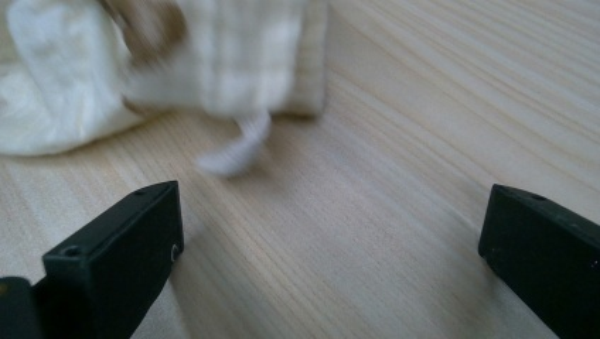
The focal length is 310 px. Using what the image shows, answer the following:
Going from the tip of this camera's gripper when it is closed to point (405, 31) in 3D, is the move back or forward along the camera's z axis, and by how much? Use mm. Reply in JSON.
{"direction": "forward", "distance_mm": 30}

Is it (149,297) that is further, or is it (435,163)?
(435,163)

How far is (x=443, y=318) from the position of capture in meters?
0.088

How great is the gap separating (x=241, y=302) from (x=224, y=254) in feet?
0.050

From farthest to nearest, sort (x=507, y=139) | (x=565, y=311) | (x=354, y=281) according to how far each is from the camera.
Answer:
(x=507, y=139) > (x=354, y=281) > (x=565, y=311)

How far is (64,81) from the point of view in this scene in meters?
0.110

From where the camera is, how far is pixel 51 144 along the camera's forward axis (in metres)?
0.113

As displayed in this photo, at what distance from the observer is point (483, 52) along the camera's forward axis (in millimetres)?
136

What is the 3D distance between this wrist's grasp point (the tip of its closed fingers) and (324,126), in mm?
24

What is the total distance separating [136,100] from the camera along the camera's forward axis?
105mm

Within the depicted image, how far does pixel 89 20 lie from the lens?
3.99 inches

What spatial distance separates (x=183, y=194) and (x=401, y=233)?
0.074 metres

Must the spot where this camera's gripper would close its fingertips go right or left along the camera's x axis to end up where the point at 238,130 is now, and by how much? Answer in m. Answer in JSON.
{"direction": "left", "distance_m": 0.032}

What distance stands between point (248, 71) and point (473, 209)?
0.292 feet

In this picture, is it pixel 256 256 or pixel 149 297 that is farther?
pixel 256 256

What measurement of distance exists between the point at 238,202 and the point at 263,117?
0.108 feet

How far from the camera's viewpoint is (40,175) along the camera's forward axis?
109 mm

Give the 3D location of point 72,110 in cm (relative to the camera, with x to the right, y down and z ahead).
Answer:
(-8.3, -2.1, 11.2)

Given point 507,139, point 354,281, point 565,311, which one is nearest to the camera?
point 565,311

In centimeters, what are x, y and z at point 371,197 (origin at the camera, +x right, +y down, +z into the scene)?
(2.5, 0.9, 10.5)

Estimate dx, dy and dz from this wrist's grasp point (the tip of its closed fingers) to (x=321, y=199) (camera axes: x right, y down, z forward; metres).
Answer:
(-0.001, 0.004, -0.008)

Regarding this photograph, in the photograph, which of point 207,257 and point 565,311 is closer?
point 565,311

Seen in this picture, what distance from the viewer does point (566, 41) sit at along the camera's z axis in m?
0.139

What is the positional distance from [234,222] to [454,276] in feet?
0.232

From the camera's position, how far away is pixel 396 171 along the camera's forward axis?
10.9cm

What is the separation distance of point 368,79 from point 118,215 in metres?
0.105

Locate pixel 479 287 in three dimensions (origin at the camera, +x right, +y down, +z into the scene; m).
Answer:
(0.054, 0.036, 0.092)
